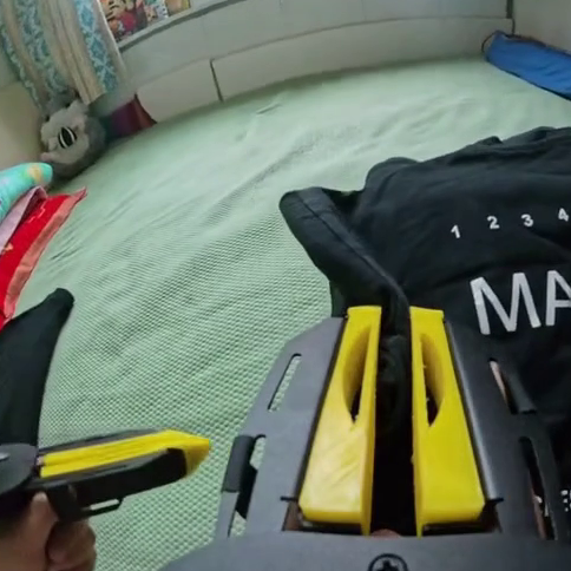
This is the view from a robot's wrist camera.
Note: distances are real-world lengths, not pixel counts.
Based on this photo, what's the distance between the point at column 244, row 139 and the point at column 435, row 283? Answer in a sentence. Going straight from the point at column 244, row 139 to the point at column 435, row 283 covers 81.4 centimetres.
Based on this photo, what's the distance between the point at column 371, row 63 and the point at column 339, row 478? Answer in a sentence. Going straight from the point at column 371, row 63 to the point at column 339, row 478 covers 154.2 centimetres.
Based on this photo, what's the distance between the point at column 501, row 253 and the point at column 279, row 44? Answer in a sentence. Going straight from the point at column 501, row 253 to the point at column 279, row 44 covers 142.3 centimetres.
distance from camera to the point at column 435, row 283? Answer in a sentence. The distance from the camera to the point at column 435, row 283 is 20.6 centimetres.
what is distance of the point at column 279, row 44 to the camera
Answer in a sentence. Relative to the camera, the point at column 279, row 44 sits at a depth of 121.4 centimetres.
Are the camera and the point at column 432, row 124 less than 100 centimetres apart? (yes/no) Yes
